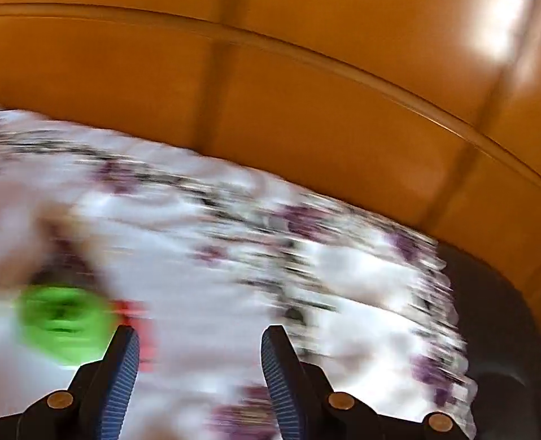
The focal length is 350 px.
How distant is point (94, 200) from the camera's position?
305 mm

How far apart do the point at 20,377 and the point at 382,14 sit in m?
0.512

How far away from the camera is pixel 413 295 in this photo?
1.209ft

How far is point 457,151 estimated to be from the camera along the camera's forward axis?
46.7cm

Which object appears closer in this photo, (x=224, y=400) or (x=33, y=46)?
(x=224, y=400)

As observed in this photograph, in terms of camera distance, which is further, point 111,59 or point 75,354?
point 111,59

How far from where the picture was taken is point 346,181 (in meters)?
0.507

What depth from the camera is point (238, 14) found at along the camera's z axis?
374mm

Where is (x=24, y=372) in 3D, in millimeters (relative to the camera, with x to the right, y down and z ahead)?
(-154, 98, 165)

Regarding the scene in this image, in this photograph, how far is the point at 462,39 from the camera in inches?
14.62

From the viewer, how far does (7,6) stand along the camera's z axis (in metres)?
0.330

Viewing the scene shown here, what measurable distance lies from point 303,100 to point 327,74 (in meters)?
0.049

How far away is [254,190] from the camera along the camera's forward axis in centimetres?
40.7

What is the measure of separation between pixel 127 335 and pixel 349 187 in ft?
1.487

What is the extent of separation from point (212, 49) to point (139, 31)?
0.099m

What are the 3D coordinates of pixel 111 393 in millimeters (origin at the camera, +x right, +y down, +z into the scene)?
(-39, 44, 73)

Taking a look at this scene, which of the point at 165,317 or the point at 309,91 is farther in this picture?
the point at 309,91
